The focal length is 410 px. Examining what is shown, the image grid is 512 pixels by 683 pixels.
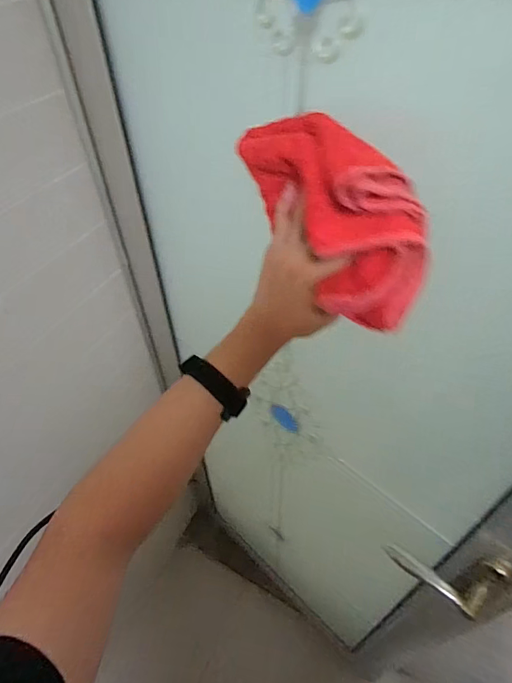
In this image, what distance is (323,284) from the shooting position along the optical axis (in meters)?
0.34

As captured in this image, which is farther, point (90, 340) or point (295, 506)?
point (295, 506)

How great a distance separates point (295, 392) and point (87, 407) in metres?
0.42

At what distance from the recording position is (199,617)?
1.41 m

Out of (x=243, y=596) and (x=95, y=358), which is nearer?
(x=95, y=358)

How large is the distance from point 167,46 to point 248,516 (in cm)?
136.6

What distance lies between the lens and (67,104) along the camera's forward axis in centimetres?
53.6

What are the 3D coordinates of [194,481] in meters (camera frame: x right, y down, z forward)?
(-0.213, 0.478, 1.432)

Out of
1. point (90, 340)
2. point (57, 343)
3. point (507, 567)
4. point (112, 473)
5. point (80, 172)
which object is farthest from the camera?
point (90, 340)

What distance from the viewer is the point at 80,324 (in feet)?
2.30

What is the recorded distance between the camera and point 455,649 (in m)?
1.25

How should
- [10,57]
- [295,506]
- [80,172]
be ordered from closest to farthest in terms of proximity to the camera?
[10,57], [80,172], [295,506]

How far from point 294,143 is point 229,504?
138.1 centimetres

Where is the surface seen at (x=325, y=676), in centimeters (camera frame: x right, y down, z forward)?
(21.7, 105.0, 136.6)

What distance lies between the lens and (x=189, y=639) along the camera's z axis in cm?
138.4

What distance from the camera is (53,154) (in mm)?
542

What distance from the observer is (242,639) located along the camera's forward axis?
141.3cm

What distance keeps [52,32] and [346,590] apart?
4.678ft

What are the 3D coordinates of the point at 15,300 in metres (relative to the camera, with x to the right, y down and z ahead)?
(-0.336, -0.058, 0.557)

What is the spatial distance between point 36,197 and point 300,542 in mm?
1233

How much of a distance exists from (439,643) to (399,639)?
0.380 ft

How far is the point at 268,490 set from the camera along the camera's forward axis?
4.642 ft

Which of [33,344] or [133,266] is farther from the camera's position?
[133,266]
